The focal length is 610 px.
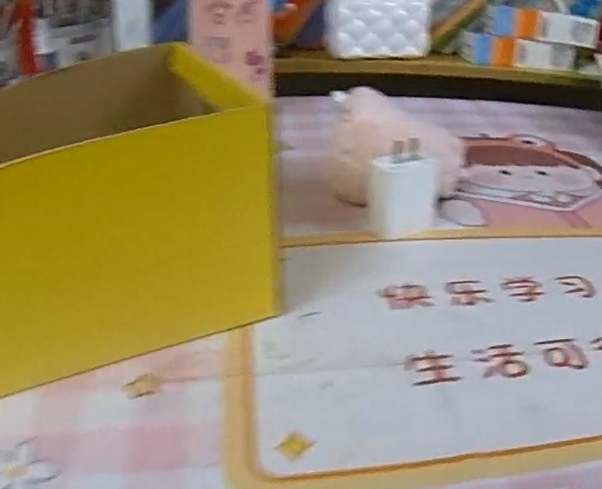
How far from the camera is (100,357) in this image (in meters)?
0.293

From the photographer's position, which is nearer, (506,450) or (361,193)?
(506,450)

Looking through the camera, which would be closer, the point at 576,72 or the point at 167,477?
the point at 167,477

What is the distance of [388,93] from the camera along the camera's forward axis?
0.749 metres

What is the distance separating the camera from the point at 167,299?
0.964 ft

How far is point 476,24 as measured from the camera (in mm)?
756

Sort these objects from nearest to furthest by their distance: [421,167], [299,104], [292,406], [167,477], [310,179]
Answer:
[167,477], [292,406], [421,167], [310,179], [299,104]

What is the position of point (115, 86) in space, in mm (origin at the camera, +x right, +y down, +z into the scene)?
(-140, -121, 434)

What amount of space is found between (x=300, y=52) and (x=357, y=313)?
1.673ft

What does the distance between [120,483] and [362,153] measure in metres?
0.266

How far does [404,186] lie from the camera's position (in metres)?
0.389

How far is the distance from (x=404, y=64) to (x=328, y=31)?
0.101 m

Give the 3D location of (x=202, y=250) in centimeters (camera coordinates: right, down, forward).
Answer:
(-4.7, 0.2, 29.1)

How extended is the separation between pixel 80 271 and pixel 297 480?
5.29 inches

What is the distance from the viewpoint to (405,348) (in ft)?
0.993

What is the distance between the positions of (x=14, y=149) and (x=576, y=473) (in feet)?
1.385

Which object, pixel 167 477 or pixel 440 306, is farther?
pixel 440 306

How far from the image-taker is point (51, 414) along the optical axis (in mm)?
267

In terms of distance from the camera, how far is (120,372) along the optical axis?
0.961 feet

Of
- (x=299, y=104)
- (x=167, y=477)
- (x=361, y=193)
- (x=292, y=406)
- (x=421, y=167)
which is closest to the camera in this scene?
(x=167, y=477)

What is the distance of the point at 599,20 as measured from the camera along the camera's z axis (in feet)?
2.500

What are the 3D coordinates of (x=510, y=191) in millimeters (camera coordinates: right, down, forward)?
(170, -47, 481)

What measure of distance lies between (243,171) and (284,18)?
53.9 centimetres
